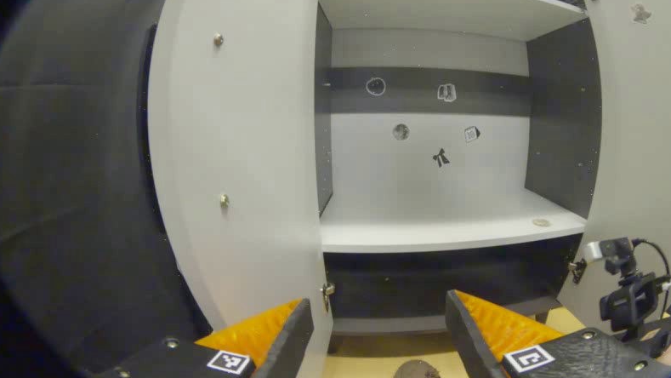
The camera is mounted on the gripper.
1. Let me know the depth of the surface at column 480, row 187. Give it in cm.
It's roughly 62.9 centimeters from the lens.
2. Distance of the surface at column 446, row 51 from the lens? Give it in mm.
Roughly 535 millimeters from the viewpoint.
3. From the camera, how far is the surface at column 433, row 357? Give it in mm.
It's about 430 millimeters away.
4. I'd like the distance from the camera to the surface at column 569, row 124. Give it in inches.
It's 15.2 inches away.
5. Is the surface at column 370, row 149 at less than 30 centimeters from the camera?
no
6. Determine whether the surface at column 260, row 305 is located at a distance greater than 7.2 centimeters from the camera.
yes
